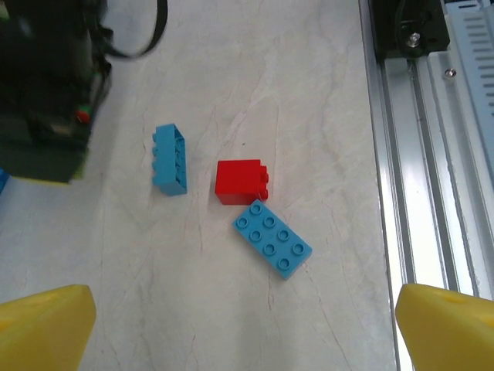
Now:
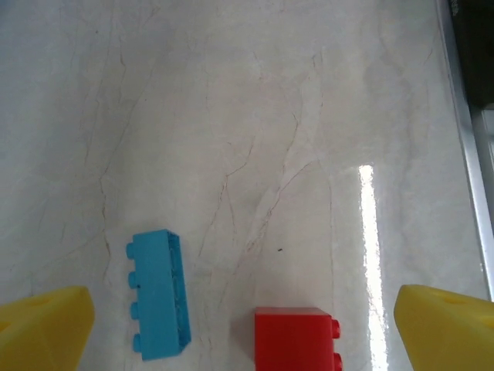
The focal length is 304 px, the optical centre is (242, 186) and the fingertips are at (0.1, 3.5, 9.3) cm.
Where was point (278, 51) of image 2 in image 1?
[252, 37]
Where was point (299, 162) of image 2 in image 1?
[260, 97]
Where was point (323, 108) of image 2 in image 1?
[278, 66]
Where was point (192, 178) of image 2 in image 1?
[195, 109]
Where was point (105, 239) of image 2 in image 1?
[143, 144]
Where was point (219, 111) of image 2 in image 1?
[214, 73]
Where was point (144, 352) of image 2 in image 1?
[156, 182]
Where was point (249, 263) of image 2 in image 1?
[224, 152]
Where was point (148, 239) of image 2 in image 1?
[164, 129]
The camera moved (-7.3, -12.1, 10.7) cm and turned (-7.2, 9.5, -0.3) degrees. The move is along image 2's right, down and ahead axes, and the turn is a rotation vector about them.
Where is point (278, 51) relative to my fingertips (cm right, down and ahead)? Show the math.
In image 1: (252, 37)
Lens distortion: small
With the camera's turn undone = (252, 37) rotated by (7.2, -9.5, 0.3) degrees = (201, -15)
Shift in x = 201 - 278 = -77 px
Pixels from centre = 201 - 242 = -41 px
Depth = (focal length * move right - pixels from centre * move ahead) / shift = (304 * (-7.3) - (-41) * 10.7) / (-77) = (-2219.2 - (-438.7)) / (-77) = -1780.5 / (-77) = 23.1 cm
Right of the camera = (x - centre x) * depth / focal length = (278 - 242) * 23.1 / 304 = 2.7 cm
Down from the camera = (y - centre y) * depth / focal length = (51 - 186) * 23.1 / 304 = -10.3 cm
From the fingertips = (right, down, depth) - fingertips = (2.7, -10.3, 23.1) - (0.1, 3.5, 9.3) = (2.6, -13.8, 13.8) cm
If I closed now, would that point be between the fingertips? no
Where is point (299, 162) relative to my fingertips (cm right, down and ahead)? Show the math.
In image 1: (260, 97)
Lens distortion: small
With the camera's turn undone = (260, 97) rotated by (7.2, -9.5, 0.3) degrees = (210, 53)
Shift in y = 53 - 162 = -109 px
Pixels from centre = 53 - 186 = -133 px
Depth = (focal length * move down - pixels from centre * move ahead) / shift = (304 * (-12.1) - (-133) * 10.7) / (-109) = (-3678.4 - (-1423.1)) / (-109) = -2255.3 / (-109) = 20.7 cm
Right of the camera = (x - centre x) * depth / focal length = (299 - 242) * 20.7 / 304 = 3.9 cm
Down from the camera = (y - centre y) * depth / focal length = (162 - 186) * 20.7 / 304 = -1.6 cm
From the fingertips = (right, down, depth) - fingertips = (3.9, -1.6, 20.7) - (0.1, 3.5, 9.3) = (3.8, -5.1, 11.4) cm
If I closed now, would that point be between the fingertips? no
